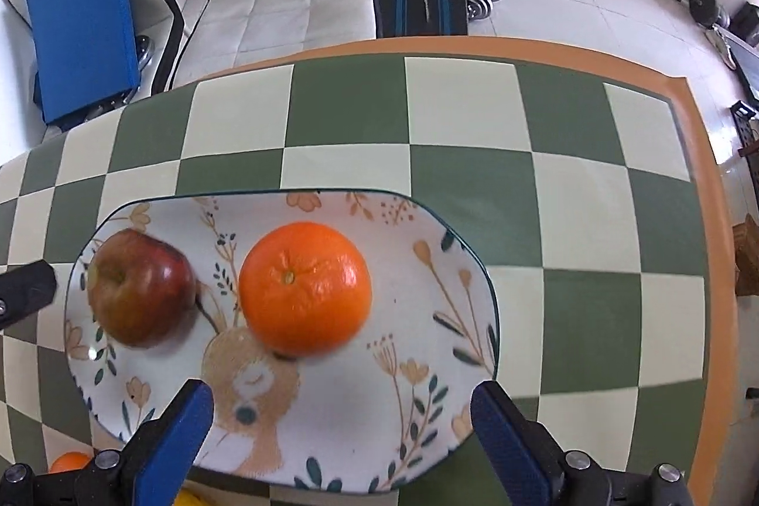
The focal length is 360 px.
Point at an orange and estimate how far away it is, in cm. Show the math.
Location: (306, 288)
Opposite edges: (280, 227), (329, 350)
Apparent size = sqrt((329 - 280)^2 + (350 - 227)^2) = 132 px
Physical size: about 5.9 cm
Depth = focal length * physical size / apparent size = 360 * 5.9 / 132 = 16.1 cm
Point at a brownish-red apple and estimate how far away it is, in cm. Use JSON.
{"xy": [139, 280], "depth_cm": 15.6}
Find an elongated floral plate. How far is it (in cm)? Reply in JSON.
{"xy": [361, 418], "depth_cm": 18.5}
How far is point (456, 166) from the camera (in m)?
0.200
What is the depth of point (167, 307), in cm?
16.5
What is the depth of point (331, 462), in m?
0.176
